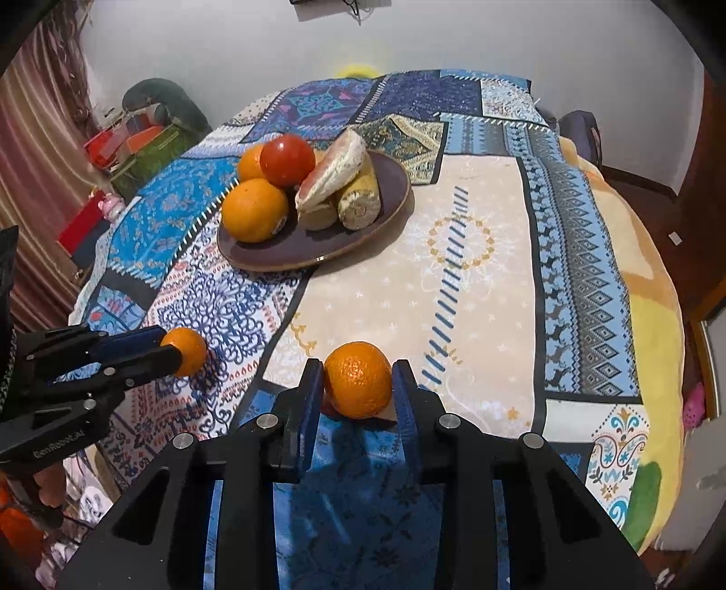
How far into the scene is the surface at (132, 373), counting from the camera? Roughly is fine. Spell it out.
one hundred eleven millimetres
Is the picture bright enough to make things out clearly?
Yes, it's well lit
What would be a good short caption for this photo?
Robot grippers handling fruit on patterned cloth
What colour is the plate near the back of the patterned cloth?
The plate is dark brown.
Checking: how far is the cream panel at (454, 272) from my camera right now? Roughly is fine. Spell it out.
one hundred ninety-five millimetres
